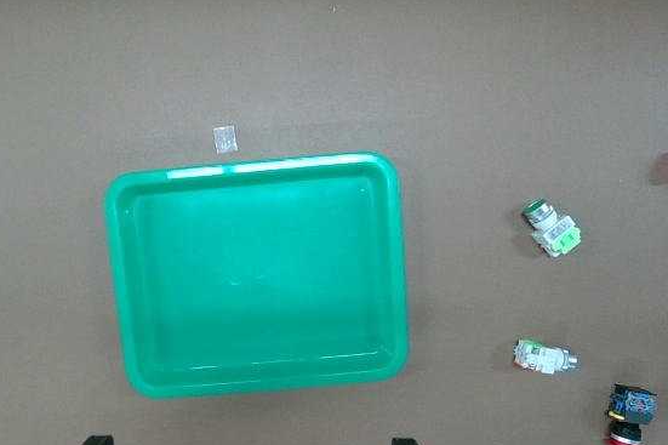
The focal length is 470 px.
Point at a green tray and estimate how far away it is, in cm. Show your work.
Pixel: (257, 279)
Edges: (115, 288), (404, 263)
Apparent size = sqrt((404 - 115)^2 + (288 - 263)^2) = 290 px
Actual size: about 33.2 cm
Distance = focal length * actual size / apparent size = 470 * 33.2 / 290 = 53.8 cm
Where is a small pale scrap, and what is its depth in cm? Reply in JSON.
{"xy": [224, 137], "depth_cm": 54.9}
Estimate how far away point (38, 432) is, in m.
0.608
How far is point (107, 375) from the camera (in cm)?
59.6
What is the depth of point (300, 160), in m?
0.527
